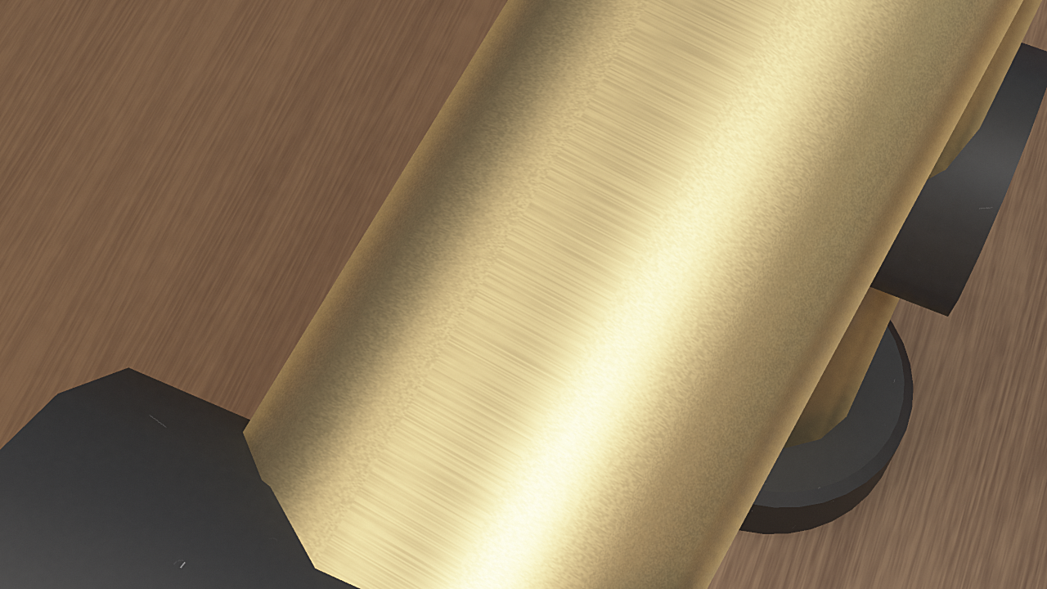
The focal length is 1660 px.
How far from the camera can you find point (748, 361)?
185 millimetres

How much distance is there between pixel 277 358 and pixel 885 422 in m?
1.097

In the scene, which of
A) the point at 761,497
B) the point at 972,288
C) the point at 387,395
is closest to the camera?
the point at 387,395

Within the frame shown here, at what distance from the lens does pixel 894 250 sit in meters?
0.423

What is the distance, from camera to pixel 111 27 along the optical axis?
179.2 cm

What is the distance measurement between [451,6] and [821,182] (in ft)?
5.423

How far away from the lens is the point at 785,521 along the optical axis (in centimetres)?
57.8

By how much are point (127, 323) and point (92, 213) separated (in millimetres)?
134

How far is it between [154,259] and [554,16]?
4.969 feet

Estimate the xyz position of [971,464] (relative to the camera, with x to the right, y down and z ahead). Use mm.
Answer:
(163, 62, 607)

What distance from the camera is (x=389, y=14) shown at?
1.803 metres

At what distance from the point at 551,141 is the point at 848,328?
0.324 metres

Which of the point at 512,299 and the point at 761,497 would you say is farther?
the point at 761,497

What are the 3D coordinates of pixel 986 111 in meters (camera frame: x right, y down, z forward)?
(0.110, -0.043, 0.396)

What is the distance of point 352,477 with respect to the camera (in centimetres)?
17.6

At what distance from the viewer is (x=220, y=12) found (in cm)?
180.2

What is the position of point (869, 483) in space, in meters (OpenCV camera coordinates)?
(0.120, 0.065, 0.578)

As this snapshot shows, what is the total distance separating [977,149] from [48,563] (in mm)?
294

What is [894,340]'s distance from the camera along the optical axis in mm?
591

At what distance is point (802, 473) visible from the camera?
0.567 m

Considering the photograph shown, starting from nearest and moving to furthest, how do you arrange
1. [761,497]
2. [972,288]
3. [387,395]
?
[387,395] < [761,497] < [972,288]

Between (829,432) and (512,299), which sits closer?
(512,299)

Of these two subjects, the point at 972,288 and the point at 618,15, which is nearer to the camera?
the point at 618,15
